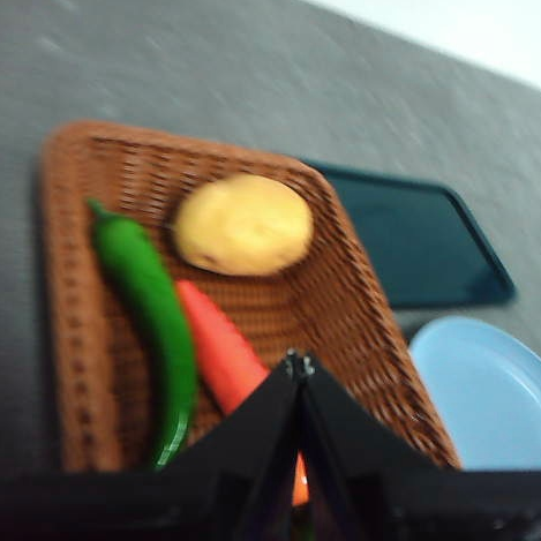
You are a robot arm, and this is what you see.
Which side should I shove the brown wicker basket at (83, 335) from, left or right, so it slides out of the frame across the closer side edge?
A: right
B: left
A
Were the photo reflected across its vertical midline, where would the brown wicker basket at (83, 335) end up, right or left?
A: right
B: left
A
